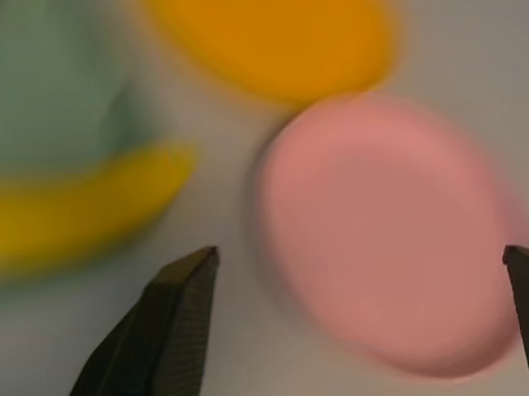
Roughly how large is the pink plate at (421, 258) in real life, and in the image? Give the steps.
Real size ≈ 18.9 cm
Endpoints: (288, 125), (510, 347)
Size in pixels = √((510 − 288)² + (347 − 125)²) = 314 px
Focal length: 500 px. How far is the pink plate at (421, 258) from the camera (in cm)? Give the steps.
Distance from the camera = focal length × real size ÷ size in pixels = 500 × 18.9 ÷ 314 = 30.1 cm
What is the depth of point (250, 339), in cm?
26.7
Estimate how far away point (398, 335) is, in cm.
28.9
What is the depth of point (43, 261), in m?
0.243
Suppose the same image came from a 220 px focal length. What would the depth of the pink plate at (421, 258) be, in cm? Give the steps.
Distance from the camera = focal length × real size ÷ size in pixels = 220 × 18.9 ÷ 314 = 13.2 cm
